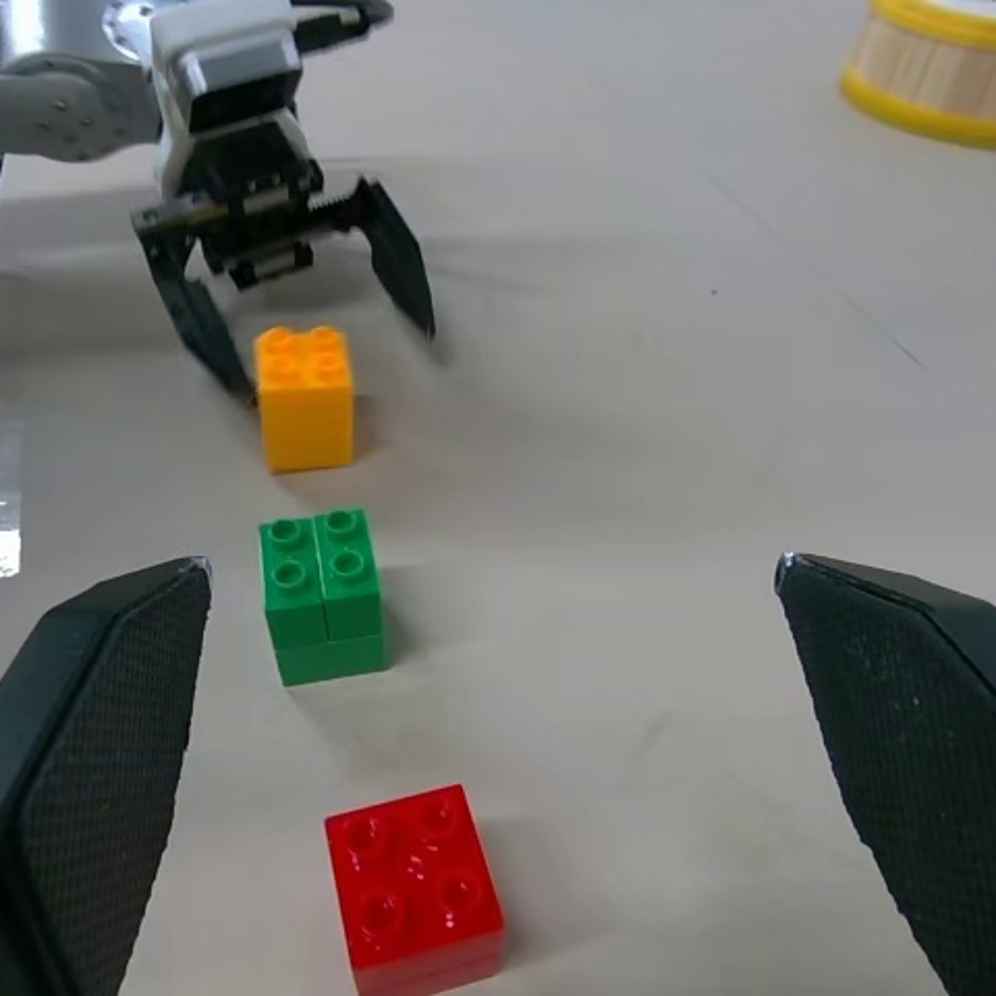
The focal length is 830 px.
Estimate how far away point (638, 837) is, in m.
0.200
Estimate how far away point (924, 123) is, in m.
0.512
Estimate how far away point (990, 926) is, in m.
0.065
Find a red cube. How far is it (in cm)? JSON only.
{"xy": [413, 872], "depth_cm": 16.5}
